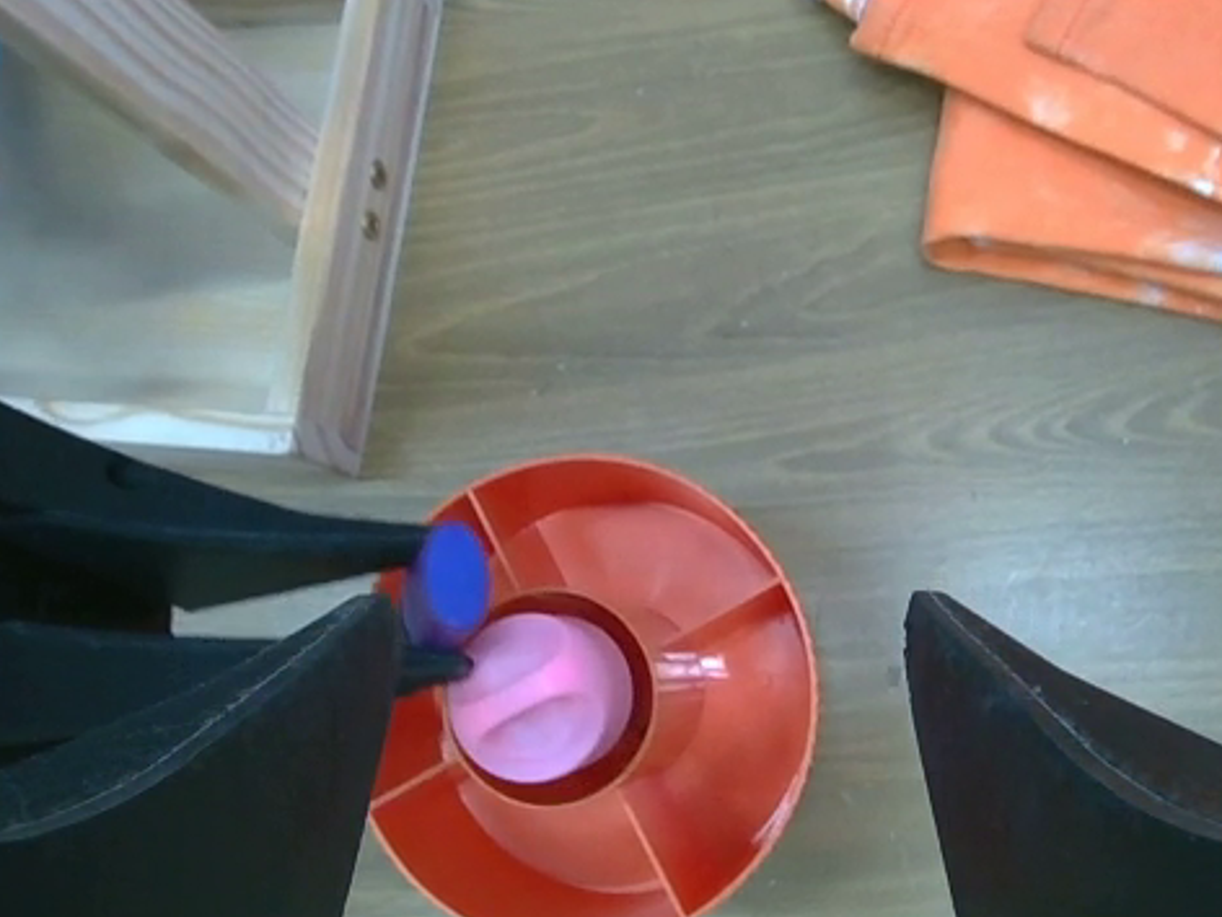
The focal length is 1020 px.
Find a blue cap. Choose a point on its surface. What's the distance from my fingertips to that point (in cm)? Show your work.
Where the fingertips would meet: pixel (646, 619), depth: about 14.9 cm
Blue cap: pixel (449, 584), depth: about 23.4 cm
Forward = object depth - fingertip depth = 23.4 - 14.9 = 8.5 cm
Right of the fingertips: about -4.9 cm
Down from the fingertips: about 0.3 cm
Distance = sqrt(forward^2 + right^2 + down^2) = sqrt(8.5^2 + (-4.9)^2 + 0.3^2) = 9.8 cm
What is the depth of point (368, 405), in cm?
44.8
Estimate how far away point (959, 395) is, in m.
0.397
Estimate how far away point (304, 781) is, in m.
0.114
